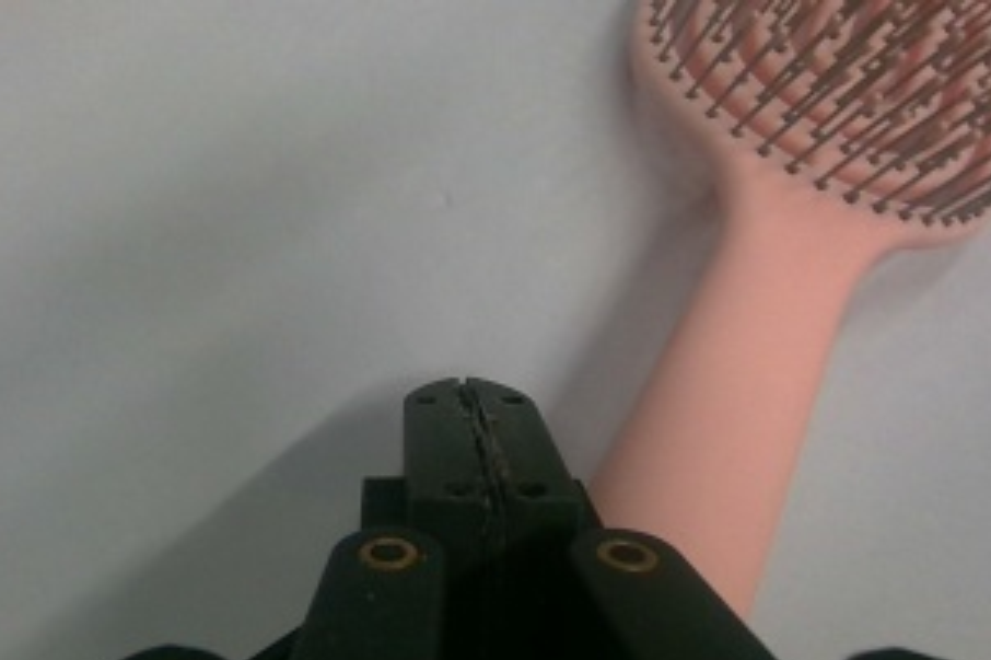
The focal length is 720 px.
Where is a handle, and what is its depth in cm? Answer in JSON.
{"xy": [694, 481], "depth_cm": 9.1}
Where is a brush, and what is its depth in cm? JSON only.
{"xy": [877, 113], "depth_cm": 10.7}
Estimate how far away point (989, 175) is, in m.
0.108
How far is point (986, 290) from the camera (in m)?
0.131
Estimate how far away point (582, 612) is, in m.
0.070
